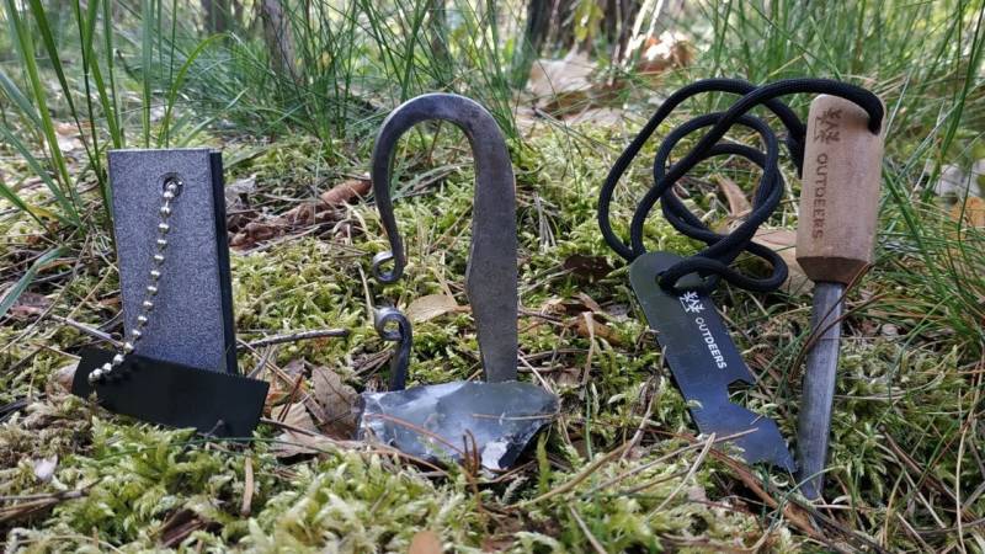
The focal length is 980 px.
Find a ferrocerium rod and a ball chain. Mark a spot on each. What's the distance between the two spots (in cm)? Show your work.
Ferrocerium rod: at (834, 254), depth: about 32.4 cm
Ball chain: at (150, 287), depth: about 30.7 cm
Difference across the image: about 21.9 cm
Depth difference = 32.4 - 30.7 = 1.7 cm
Straight-line distance = sqrt(difference across the image^2 + depth difference^2) = sqrt(21.9^2 + 1.7^2) = 22.0 cm
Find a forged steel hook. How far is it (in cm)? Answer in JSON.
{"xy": [484, 223], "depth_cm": 31.7}
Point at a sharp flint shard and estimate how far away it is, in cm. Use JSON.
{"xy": [459, 420], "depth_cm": 29.9}
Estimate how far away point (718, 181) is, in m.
0.47
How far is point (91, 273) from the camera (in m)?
0.40
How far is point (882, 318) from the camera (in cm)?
37.7
